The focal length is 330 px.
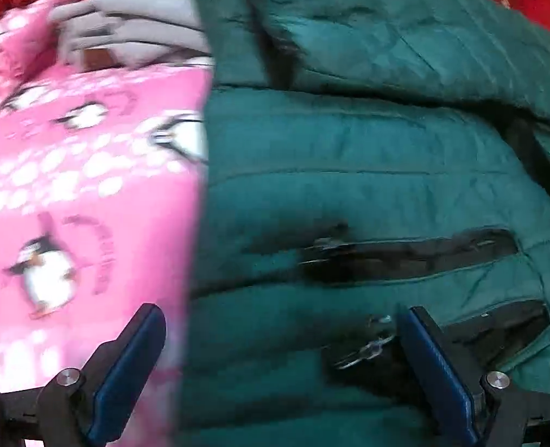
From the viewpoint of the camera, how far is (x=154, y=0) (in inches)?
9.89

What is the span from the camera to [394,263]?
0.405ft

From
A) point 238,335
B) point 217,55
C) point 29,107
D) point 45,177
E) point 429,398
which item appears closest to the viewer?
point 429,398

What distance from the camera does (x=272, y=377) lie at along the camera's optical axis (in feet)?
0.323

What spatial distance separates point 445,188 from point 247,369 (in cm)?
12.3

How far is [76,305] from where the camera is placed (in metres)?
0.124

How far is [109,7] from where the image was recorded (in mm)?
241

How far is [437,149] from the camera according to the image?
0.169 m

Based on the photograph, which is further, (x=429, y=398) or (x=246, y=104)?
(x=246, y=104)

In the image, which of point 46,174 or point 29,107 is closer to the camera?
point 46,174

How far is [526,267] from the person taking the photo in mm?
120

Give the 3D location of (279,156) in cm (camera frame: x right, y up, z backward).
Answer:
(0.2, 3.2, -15.6)

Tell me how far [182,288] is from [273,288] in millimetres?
37

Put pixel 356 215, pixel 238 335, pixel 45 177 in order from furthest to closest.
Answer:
pixel 45 177
pixel 356 215
pixel 238 335

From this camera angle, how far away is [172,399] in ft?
0.339

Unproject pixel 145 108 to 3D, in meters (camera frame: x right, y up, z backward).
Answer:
(-0.093, 0.082, -0.217)

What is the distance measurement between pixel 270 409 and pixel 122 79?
28.9 cm

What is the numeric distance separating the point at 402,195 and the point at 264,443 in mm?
117

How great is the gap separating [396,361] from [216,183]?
0.105m

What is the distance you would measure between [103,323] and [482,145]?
8.95 inches

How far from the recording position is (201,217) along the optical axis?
139 millimetres

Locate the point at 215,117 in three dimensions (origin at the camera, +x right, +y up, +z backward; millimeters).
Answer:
(-33, 59, -178)

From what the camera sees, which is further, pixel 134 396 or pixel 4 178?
pixel 4 178
